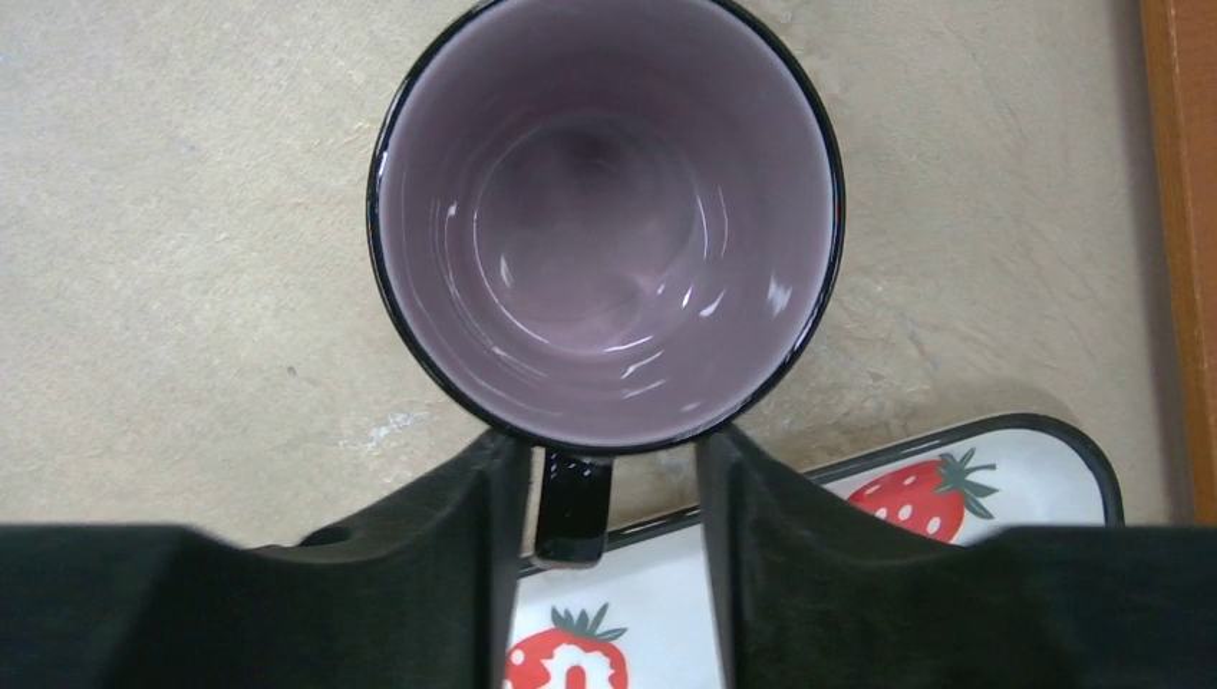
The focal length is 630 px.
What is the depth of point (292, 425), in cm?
19.7
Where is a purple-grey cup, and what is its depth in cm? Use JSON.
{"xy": [603, 214], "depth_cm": 16.4}
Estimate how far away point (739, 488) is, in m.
0.10
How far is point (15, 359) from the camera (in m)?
0.19
